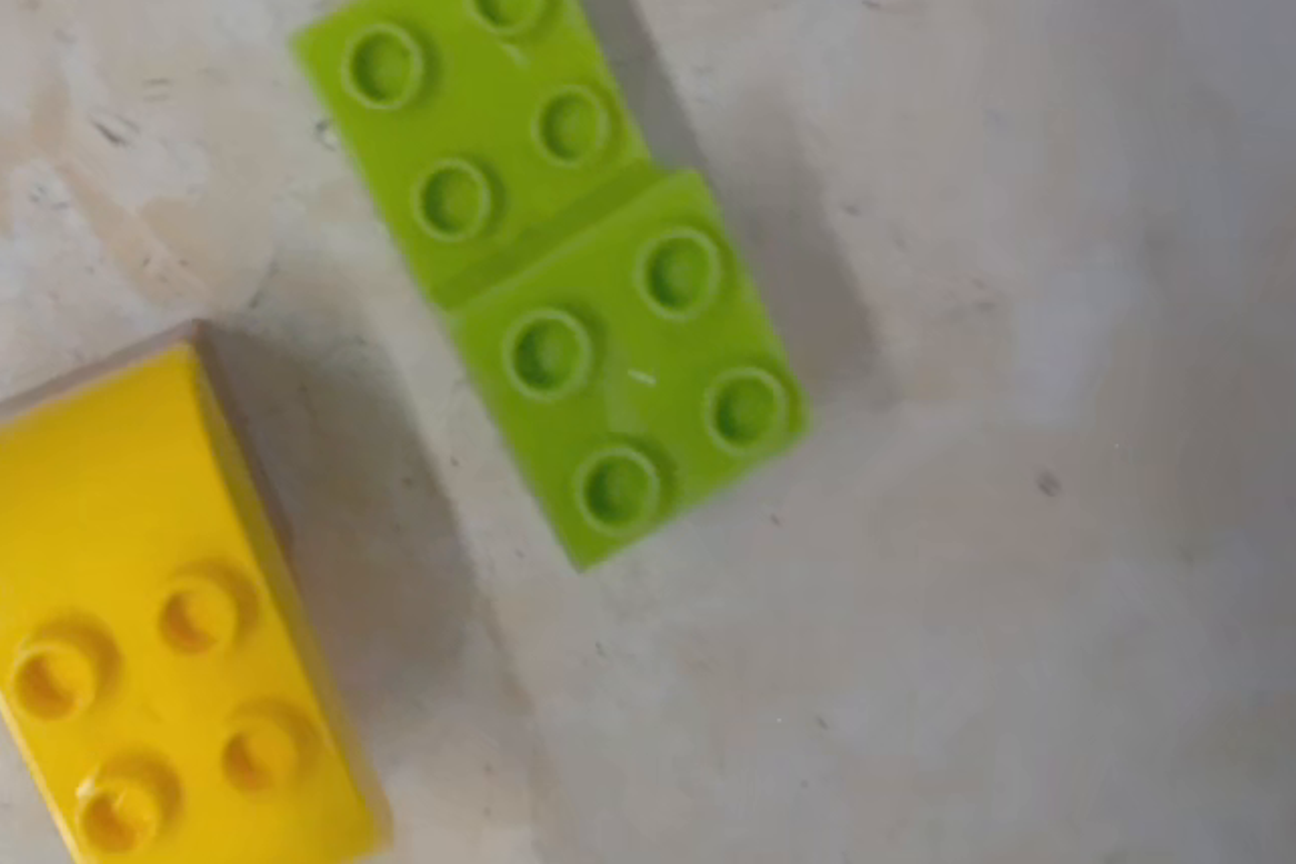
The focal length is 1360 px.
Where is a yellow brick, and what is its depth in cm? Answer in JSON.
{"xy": [120, 590], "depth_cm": 14.9}
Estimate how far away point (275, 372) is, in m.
0.18
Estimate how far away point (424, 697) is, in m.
0.19
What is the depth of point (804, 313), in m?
0.19
